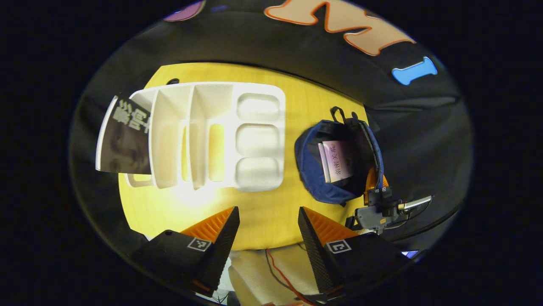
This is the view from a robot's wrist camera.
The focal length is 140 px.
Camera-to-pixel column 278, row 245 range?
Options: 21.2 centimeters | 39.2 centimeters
39.2 centimeters
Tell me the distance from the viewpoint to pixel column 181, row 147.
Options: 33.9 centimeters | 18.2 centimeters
33.9 centimeters
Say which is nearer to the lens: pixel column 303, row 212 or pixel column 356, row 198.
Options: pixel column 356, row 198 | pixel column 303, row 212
pixel column 303, row 212
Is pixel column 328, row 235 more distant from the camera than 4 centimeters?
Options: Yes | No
Yes
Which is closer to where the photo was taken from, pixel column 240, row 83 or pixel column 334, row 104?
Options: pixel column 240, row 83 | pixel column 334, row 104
pixel column 240, row 83
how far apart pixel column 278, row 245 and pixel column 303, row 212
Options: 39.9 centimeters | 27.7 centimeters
39.9 centimeters
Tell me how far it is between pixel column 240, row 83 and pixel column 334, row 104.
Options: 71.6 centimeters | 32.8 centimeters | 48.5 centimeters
48.5 centimeters
